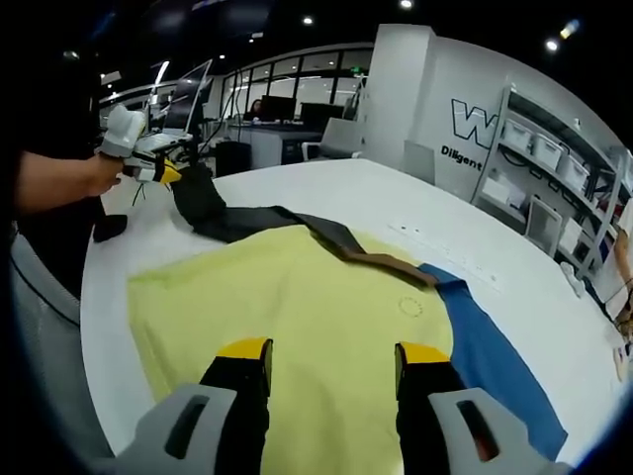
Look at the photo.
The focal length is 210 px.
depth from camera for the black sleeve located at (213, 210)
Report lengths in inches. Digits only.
13

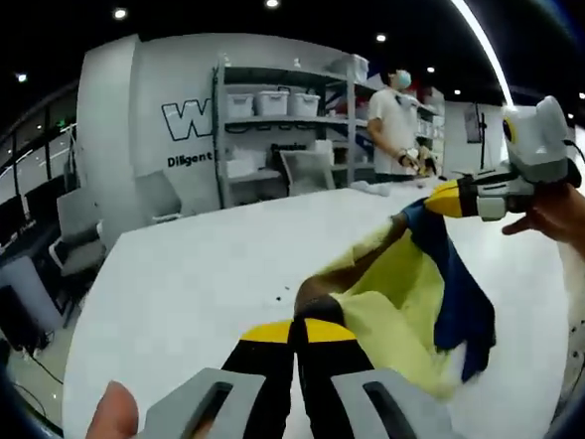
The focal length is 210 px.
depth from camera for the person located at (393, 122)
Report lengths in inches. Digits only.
50

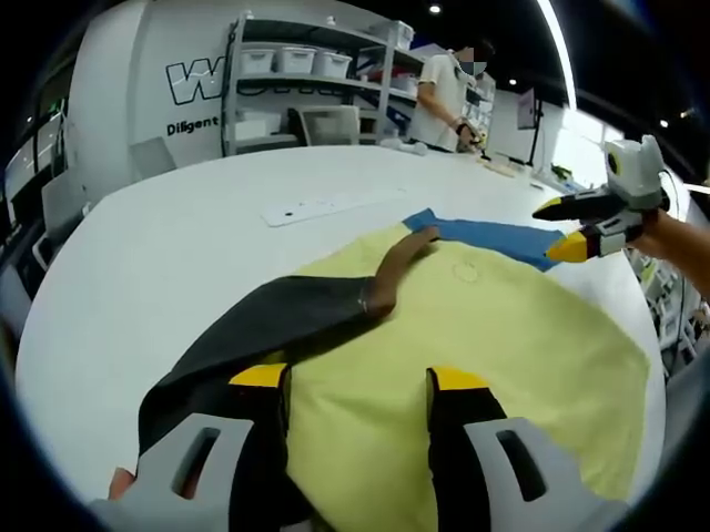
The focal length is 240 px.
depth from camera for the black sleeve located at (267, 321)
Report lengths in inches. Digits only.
5

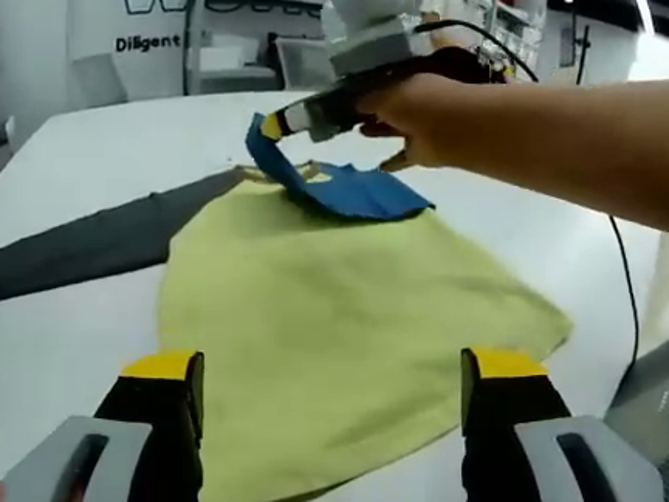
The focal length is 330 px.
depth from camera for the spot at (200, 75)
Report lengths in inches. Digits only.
66

